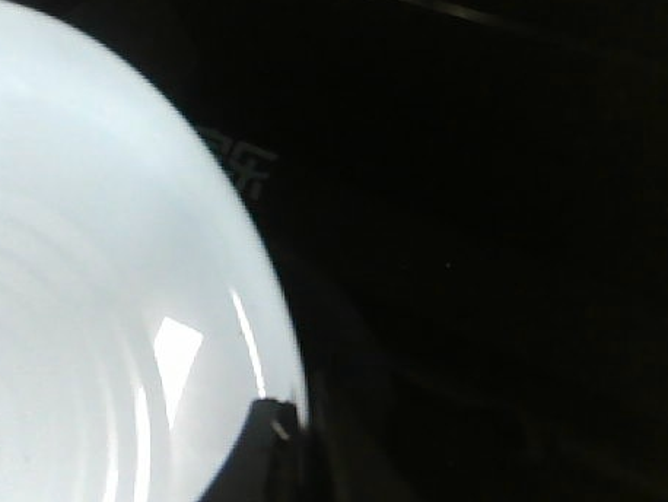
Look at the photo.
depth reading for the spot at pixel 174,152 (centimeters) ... 13.1
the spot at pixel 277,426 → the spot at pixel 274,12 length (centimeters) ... 15.4
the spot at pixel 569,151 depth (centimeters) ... 19.5
